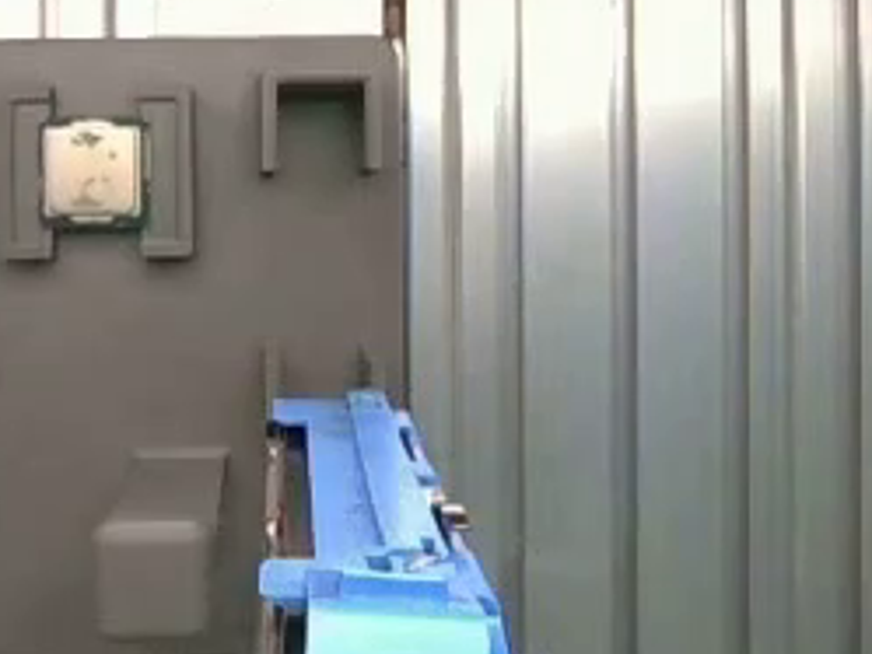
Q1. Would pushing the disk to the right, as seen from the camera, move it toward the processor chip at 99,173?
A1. no

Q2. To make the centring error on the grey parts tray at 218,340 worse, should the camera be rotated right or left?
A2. right

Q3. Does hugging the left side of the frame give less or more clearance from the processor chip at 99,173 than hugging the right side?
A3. less

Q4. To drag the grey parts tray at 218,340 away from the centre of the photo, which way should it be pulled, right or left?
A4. left

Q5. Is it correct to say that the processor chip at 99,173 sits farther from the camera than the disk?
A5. yes

